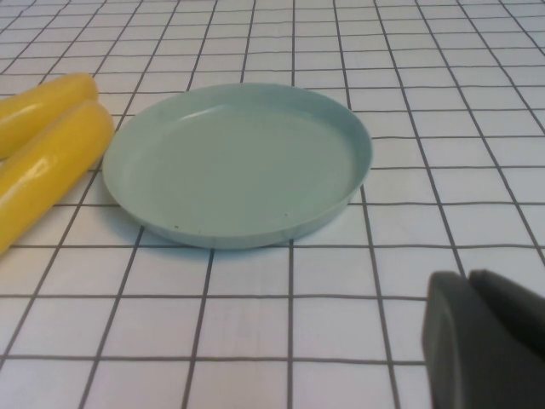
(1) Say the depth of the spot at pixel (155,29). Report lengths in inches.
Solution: 24.0 inches
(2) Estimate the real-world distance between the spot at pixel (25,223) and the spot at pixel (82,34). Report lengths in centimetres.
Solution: 37.0 centimetres
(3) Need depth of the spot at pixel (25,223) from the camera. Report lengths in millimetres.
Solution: 319 millimetres
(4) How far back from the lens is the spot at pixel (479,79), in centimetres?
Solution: 48.5 centimetres
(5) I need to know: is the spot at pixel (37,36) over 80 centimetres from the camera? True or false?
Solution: false
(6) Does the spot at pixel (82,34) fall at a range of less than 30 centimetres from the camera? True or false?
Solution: false
